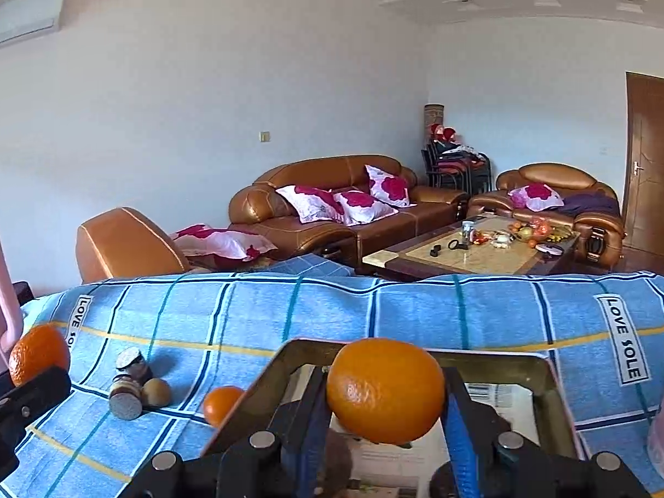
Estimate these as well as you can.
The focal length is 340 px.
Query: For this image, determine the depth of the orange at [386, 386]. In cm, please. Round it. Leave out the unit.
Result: 10
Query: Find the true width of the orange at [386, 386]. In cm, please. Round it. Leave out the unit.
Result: 4
